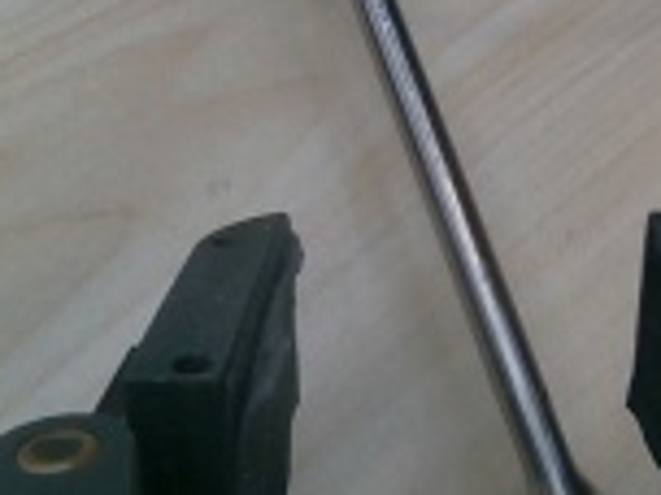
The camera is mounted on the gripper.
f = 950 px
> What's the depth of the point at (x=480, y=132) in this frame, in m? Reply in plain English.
In this image, the depth of the point at (x=480, y=132) is roughly 0.163 m.
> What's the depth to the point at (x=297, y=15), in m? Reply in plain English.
Looking through the camera, the point at (x=297, y=15) is about 0.170 m away.
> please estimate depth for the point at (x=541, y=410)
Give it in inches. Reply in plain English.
The point at (x=541, y=410) has a depth from the camera of 5.2 in.
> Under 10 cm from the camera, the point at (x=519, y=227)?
No.
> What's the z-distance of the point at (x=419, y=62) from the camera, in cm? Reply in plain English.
The point at (x=419, y=62) lies at roughly 15.8 cm from the camera.
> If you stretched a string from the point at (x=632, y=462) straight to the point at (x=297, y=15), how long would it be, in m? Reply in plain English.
The distance separating the point at (x=632, y=462) and the point at (x=297, y=15) is roughly 0.095 m.
